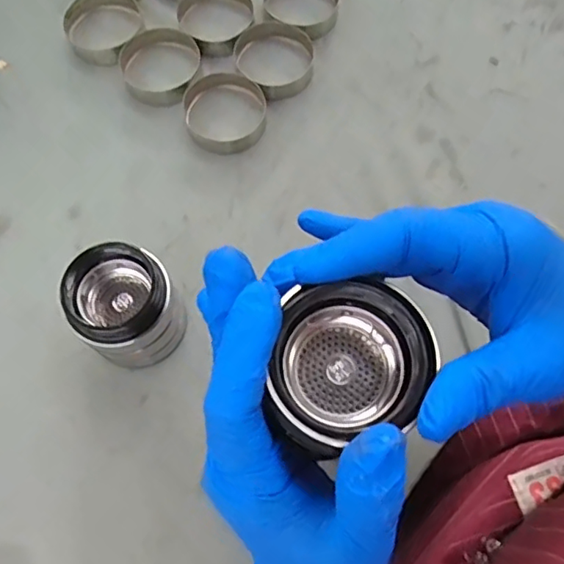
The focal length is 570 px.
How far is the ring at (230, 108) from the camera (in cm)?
44.7
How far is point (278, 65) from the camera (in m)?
0.461
